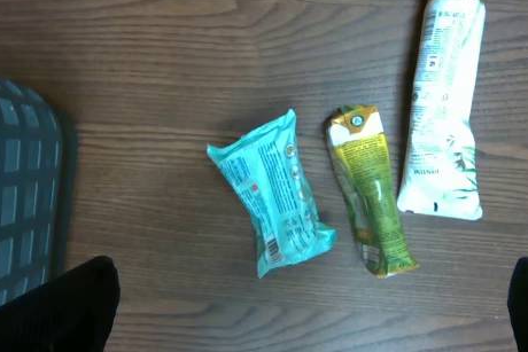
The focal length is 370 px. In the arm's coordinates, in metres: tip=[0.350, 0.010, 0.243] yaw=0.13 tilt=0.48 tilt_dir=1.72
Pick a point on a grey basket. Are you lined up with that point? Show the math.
Grey basket: at (2, 218)
Where the gripper would land: (307, 193)
Error right in the picture ~ -0.204 m
Error up in the picture ~ -0.013 m
Picture right, in the arm's axes = (cos(yaw), sin(yaw)) = (cos(0.13), sin(0.13)) = (0.992, 0.130)
Picture up, in the arm's axes = (-sin(yaw), cos(yaw)) = (-0.130, 0.992)
Move = error right * picture right + error up * picture up = -0.204 * (0.992, 0.130) + (-0.013) * (-0.130, 0.992) = (-0.201, -0.039) m
New position = tip + move = (0.350, 0.010) + (-0.201, -0.039) = (0.149, -0.029) m
Distance to move = sqrt((-0.201)**2 + (-0.039)**2) = 0.205 m
Lined up (within 0.02 m)? 0.205 >= 0.02, so no
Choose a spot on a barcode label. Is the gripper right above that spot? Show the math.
Barcode label: at (273, 249)
Where the gripper would land: (307, 193)
Error right in the picture ~ -0.029 m
Error up in the picture ~ -0.049 m
Picture right, in the arm's axes = (cos(yaw), sin(yaw)) = (cos(0.13), sin(0.13)) = (0.992, 0.130)
Picture up, in the arm's axes = (-sin(yaw), cos(yaw)) = (-0.130, 0.992)
Move = error right * picture right + error up * picture up = -0.029 * (0.992, 0.130) + (-0.049) * (-0.130, 0.992) = (-0.022, -0.052) m
New position = tip + move = (0.350, 0.010) + (-0.022, -0.052) = (0.328, -0.042) m
Distance to move = sqrt((-0.022)**2 + (-0.052)**2) = 0.056 m
Lined up (within 0.02 m)? 0.056 >= 0.02, so no
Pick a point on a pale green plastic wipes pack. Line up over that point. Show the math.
Pale green plastic wipes pack: at (257, 163)
Where the gripper would land: (307, 193)
Error right in the picture ~ -0.042 m
Error up in the picture ~ 0.025 m
Picture right, in the arm's axes = (cos(yaw), sin(yaw)) = (cos(0.13), sin(0.13)) = (0.992, 0.130)
Picture up, in the arm's axes = (-sin(yaw), cos(yaw)) = (-0.130, 0.992)
Move = error right * picture right + error up * picture up = -0.042 * (0.992, 0.130) + 0.025 * (-0.130, 0.992) = (-0.045, 0.019) m
New position = tip + move = (0.350, 0.010) + (-0.045, 0.019) = (0.305, 0.029) m
Distance to move = sqrt((-0.045)**2 + 0.019**2) = 0.049 m
Already lined up (within 0.02 m)? 0.049 >= 0.02, so no
